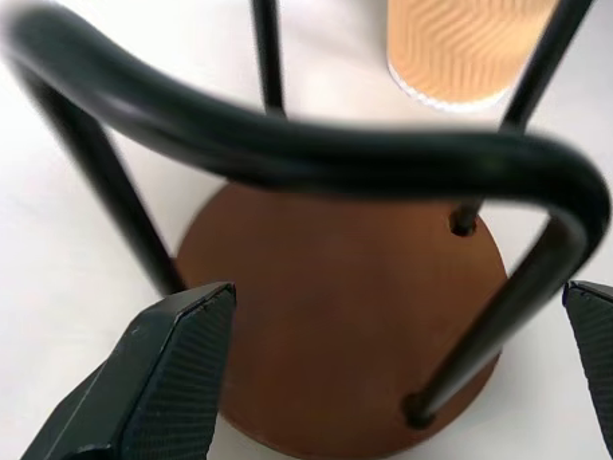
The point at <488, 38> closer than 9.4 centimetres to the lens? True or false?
false
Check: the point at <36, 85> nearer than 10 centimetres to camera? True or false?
true
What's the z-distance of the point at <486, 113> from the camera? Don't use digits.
twenty-two centimetres
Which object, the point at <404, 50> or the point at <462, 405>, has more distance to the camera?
the point at <404, 50>
